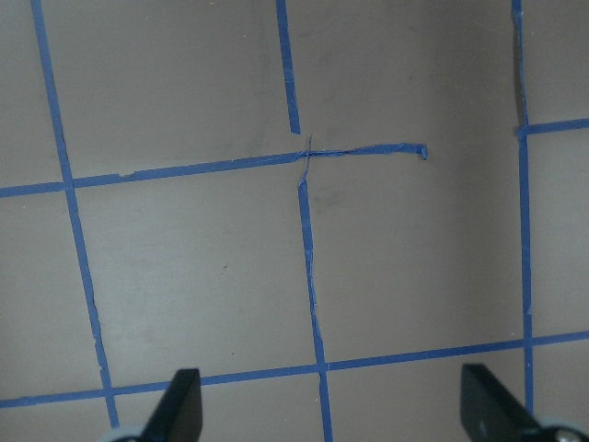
The distance between the lens and pixel (98, 129) is 0.440 metres.
From the look of it, pixel (367, 227) is 0.461 metres from the camera.
Relative to the camera, pixel (298, 215) sits at a depth of 0.457 metres.
The range from the camera to pixel (202, 19) is 0.425 metres.
The real-world distance between pixel (298, 215) and pixel (98, 129) is approximately 0.224 metres.
The Euclidean distance from pixel (367, 227) to pixel (286, 67) measures 0.187 metres.
As the crow flies, pixel (190, 345) to pixel (47, 162) is 0.247 metres.
